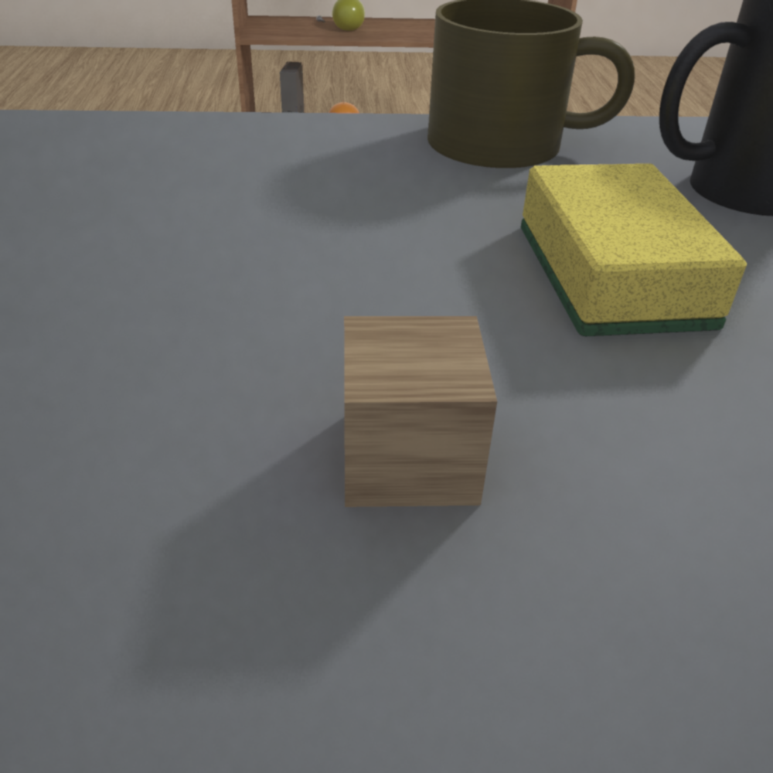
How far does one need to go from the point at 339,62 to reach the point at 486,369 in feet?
10.858

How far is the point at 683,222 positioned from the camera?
1.107 feet

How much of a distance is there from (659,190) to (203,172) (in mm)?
253

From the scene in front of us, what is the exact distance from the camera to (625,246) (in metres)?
0.319

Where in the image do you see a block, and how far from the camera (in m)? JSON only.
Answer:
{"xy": [416, 411], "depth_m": 0.223}

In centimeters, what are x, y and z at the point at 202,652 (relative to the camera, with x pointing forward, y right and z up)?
(20.6, -5.0, -7.2)

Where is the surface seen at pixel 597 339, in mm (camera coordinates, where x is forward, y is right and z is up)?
(325, 90, 20)

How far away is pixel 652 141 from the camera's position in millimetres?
505

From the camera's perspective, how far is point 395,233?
0.394 metres

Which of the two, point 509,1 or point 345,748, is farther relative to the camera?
point 509,1

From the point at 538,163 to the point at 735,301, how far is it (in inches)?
6.56

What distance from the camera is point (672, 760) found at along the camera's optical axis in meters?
0.187

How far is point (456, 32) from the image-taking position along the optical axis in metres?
0.428

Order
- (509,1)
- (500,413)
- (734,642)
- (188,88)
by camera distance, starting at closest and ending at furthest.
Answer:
(734,642)
(500,413)
(509,1)
(188,88)

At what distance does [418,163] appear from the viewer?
0.465 meters

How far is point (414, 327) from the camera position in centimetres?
25.0

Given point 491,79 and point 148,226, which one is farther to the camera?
point 491,79

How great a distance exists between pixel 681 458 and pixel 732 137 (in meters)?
0.229
